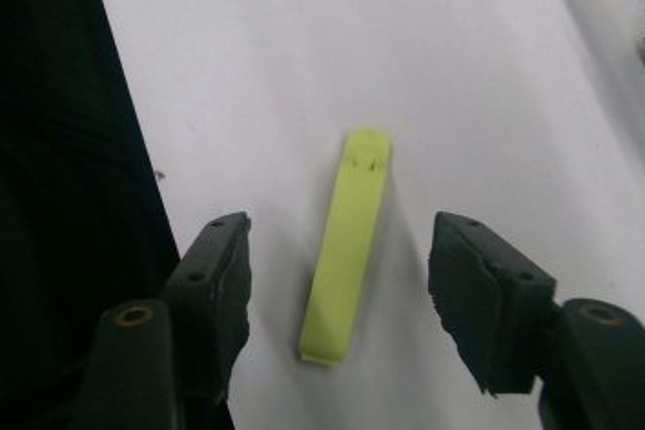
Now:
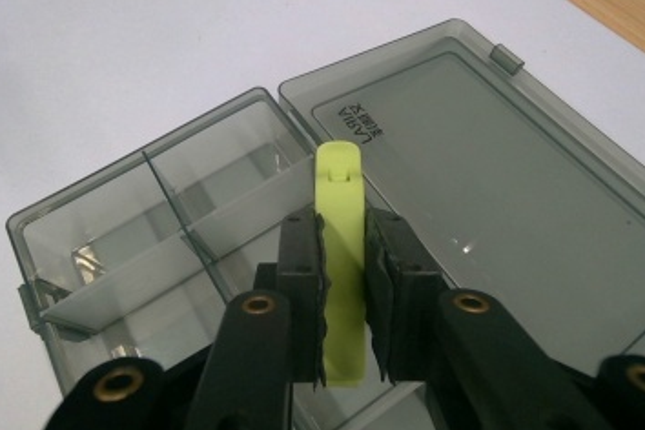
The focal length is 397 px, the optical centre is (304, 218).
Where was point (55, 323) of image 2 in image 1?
out of view
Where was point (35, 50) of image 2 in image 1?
out of view
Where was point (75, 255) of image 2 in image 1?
out of view
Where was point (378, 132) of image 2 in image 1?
out of view
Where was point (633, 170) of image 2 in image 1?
out of view
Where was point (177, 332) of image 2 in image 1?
out of view
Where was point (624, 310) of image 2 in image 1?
out of view
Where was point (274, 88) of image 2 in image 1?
out of view
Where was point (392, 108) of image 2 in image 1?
out of view
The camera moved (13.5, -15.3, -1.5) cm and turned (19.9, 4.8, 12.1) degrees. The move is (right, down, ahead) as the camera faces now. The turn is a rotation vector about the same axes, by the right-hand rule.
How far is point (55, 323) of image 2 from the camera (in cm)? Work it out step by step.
In image 1: out of view, so can't triangulate
Depth by eye ~ 15.6 cm
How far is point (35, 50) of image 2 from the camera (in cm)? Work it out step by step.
In image 1: out of view, so can't triangulate
Depth by eye ~ 27.0 cm
